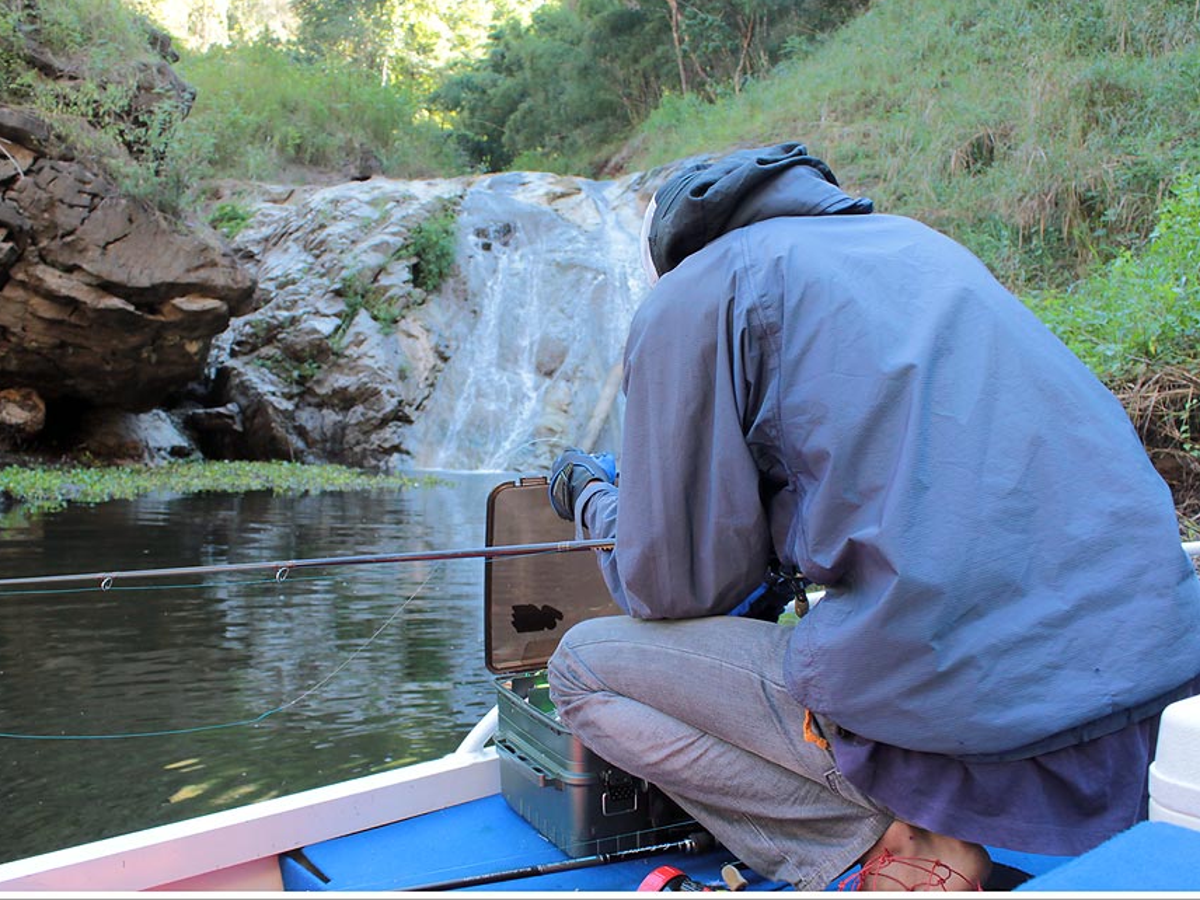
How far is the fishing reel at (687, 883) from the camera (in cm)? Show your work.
Endpoints: (639, 883), (748, 883)
Actual size ≈ 17.5 cm
Apparent size = 748 − 639 = 109 px
Focal length ≈ 1110 px
Distance = focal length × actual size ÷ apparent size = 1110 × 17.5 ÷ 109 = 178.2 cm
